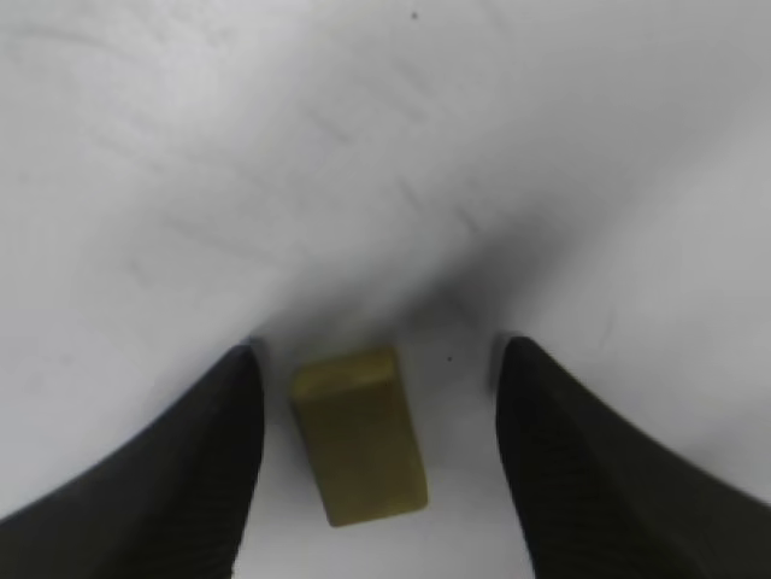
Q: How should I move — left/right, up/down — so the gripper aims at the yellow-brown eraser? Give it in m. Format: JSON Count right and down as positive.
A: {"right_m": -0.005, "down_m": 0.004}
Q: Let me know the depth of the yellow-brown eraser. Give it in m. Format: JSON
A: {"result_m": 0.116}
